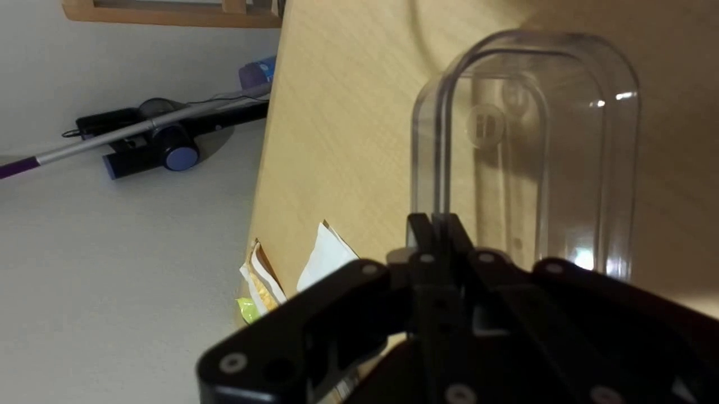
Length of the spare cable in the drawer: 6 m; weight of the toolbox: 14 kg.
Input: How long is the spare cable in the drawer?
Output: 6 m
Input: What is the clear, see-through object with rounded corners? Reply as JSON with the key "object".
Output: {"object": "plastic container"}
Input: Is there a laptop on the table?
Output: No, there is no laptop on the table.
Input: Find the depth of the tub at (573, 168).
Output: about 21.4 centimetres
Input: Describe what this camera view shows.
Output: A black gripper reaches over a light wooden surface toward a clear plastic container. Some packets or wrappers lie near the edge of the surface. Beyond it, against a pale grey background, there is a pole and some black equipment.
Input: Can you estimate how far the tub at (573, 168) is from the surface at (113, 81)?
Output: about 114.9 centimetres
